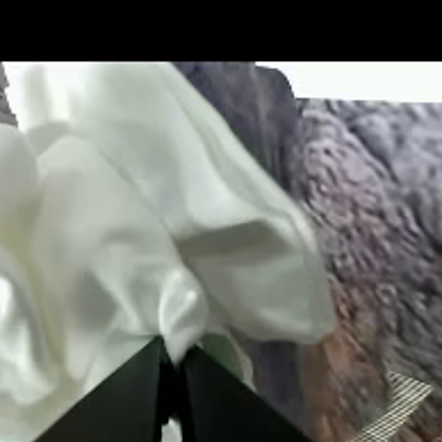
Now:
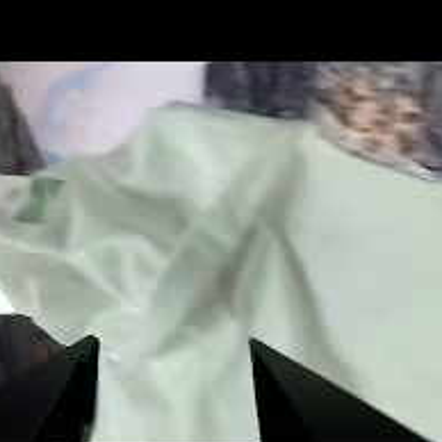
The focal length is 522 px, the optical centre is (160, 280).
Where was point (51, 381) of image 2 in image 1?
on the gripper
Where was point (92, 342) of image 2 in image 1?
on the gripper
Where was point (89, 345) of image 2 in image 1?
on the gripper
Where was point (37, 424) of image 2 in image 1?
on the gripper
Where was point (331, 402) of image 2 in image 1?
on the gripper
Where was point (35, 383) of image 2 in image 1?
on the gripper
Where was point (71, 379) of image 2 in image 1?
on the gripper
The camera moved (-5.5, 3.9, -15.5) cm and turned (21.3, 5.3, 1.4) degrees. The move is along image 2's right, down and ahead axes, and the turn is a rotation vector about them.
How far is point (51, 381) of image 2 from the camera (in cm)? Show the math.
Same point in image 1: it moves with the camera, so can't triangulate
Estimated depth ≈ 12.8 cm
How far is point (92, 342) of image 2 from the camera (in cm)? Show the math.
Same point in image 1: it moves with the camera, so can't triangulate
Estimated depth ≈ 16.0 cm
